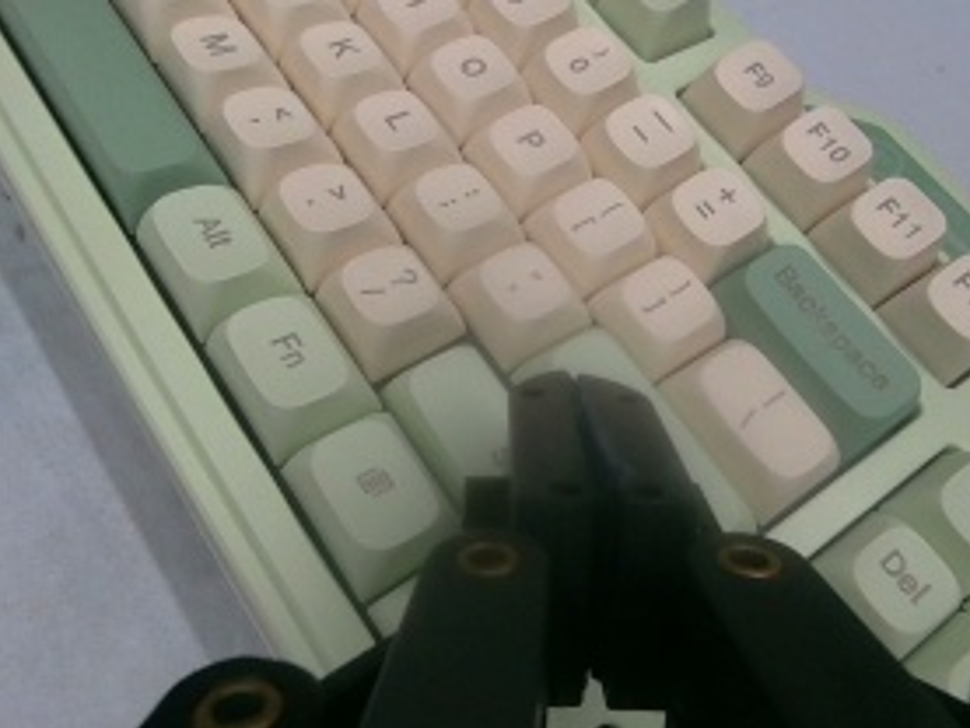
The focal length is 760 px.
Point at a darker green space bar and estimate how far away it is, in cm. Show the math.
Position in the image: (141, 148)
Endpoints: (62, 119), (149, 67)
Size in the image = √((149 − 62)² + (119 − 67)²) = 101 px
Real size ≈ 1.7 cm
Depth = focal length × real size / size in the image = 760 × 1.7 / 101 = 12.8 cm
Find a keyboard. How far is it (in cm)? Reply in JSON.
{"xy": [390, 204], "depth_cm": 12.7}
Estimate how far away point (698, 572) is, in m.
0.070
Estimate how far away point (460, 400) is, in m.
0.109
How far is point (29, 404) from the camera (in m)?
0.126
